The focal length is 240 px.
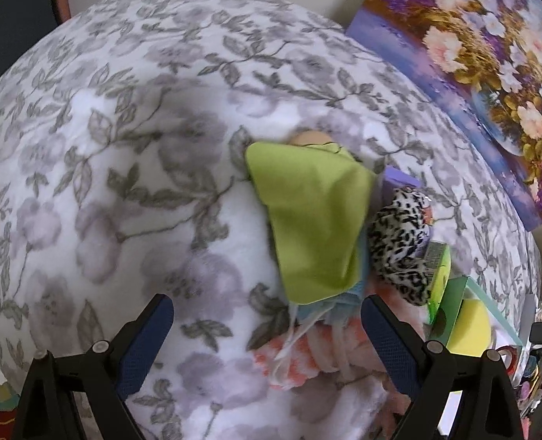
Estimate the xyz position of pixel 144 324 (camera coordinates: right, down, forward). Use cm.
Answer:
(-5.0, 4.1, 7.9)

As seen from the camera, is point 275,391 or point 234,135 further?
point 234,135

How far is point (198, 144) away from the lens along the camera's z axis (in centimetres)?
19.0

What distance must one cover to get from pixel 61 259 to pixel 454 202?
1.419 ft

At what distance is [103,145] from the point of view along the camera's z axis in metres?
0.170

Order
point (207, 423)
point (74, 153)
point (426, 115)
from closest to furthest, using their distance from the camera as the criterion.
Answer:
point (207, 423) < point (74, 153) < point (426, 115)

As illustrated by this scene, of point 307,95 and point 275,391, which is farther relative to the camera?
point 307,95

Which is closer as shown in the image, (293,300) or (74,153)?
(293,300)

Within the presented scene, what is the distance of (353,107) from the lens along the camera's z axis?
24.8 centimetres

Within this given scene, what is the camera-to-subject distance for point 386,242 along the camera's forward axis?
0.459 ft

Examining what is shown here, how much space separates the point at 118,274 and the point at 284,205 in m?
0.132

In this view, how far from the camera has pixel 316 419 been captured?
0.476ft

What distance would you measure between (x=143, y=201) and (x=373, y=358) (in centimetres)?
20.3

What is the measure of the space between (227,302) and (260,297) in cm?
2.5

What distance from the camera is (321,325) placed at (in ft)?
0.469

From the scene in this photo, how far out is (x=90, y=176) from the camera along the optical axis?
16.1 centimetres

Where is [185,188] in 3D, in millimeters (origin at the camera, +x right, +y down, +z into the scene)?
(-66, -25, 177)

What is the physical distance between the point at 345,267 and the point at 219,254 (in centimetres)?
8.8

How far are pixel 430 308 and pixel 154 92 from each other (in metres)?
0.315

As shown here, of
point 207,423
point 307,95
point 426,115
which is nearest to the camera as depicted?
point 207,423

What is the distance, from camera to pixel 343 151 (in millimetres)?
204

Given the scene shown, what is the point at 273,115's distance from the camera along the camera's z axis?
0.209 meters

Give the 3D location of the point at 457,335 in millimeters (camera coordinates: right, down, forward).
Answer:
(191, 114, 167)
